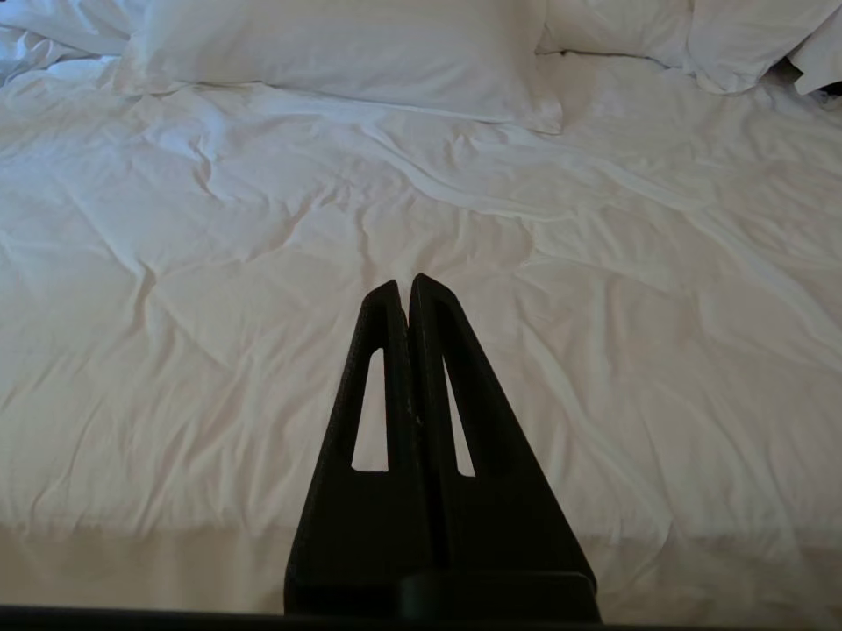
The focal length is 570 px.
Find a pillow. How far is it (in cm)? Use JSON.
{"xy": [418, 53], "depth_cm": 93.5}
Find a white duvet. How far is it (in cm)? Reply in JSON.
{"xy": [79, 292], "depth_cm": 62.9}
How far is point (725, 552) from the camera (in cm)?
43.4
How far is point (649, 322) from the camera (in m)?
0.570
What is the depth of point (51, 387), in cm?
53.0
